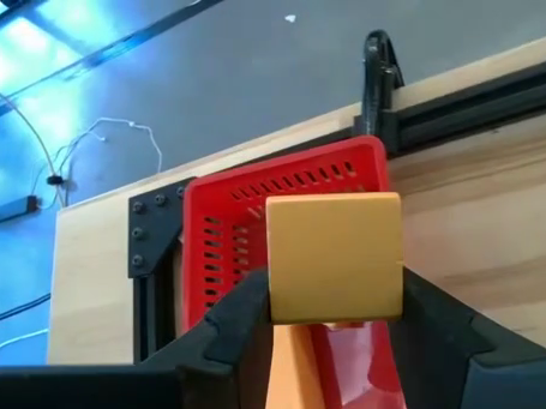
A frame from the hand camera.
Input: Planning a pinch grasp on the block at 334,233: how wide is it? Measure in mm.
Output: 30 mm
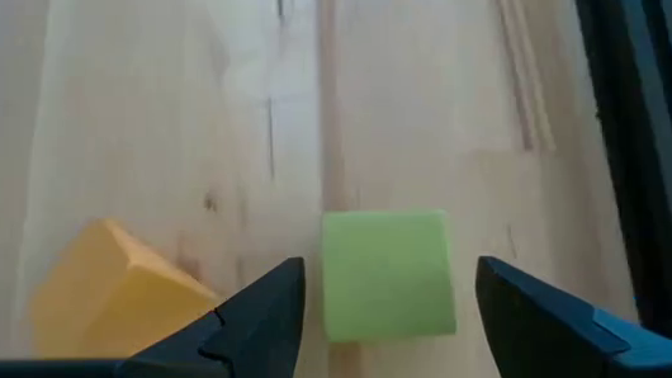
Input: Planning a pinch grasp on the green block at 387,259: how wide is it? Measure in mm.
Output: 30 mm
